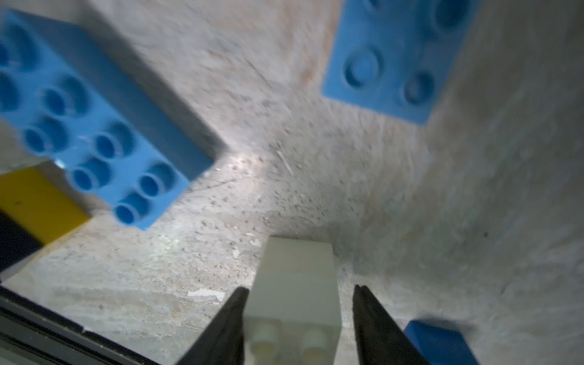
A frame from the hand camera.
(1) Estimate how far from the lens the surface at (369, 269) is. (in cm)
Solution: 10.8 centimetres.
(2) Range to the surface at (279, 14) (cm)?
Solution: 6.6 centimetres.
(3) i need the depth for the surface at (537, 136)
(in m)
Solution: 0.079 metres.
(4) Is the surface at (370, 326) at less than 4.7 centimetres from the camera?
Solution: Nope.
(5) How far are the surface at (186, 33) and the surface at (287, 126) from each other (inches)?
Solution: 1.8 inches.
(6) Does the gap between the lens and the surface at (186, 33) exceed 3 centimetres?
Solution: Yep.
